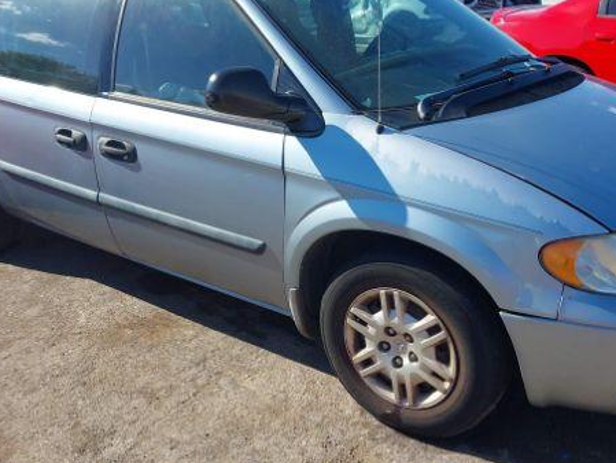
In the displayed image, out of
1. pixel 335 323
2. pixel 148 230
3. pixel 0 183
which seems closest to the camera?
pixel 335 323

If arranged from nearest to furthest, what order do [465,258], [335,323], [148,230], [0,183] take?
1. [465,258]
2. [335,323]
3. [148,230]
4. [0,183]

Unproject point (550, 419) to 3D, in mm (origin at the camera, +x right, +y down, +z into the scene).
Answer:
(947, 731, 2878)

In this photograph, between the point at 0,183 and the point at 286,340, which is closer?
the point at 286,340

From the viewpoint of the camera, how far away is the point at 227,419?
118 inches

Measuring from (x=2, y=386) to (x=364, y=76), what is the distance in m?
2.11

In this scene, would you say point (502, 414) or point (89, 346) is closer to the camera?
point (502, 414)

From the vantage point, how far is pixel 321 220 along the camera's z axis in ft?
8.85

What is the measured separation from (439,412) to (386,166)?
2.98 ft

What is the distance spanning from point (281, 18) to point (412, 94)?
618mm

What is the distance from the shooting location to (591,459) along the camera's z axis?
8.69 feet

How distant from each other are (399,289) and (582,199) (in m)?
0.69

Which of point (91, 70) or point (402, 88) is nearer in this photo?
point (402, 88)

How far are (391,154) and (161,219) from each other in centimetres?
124

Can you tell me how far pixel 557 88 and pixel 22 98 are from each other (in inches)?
104

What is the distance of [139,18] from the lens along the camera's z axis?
3327 millimetres

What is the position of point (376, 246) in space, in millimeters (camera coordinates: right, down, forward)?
(254, 55, 2706)

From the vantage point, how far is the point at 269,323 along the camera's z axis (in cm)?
372

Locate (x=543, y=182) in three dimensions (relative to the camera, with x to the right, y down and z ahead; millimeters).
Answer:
(764, -160, 2350)

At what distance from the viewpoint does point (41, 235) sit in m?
5.03

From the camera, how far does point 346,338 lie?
2.84 m

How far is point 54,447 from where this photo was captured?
2908 millimetres

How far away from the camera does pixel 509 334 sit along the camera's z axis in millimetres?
2394
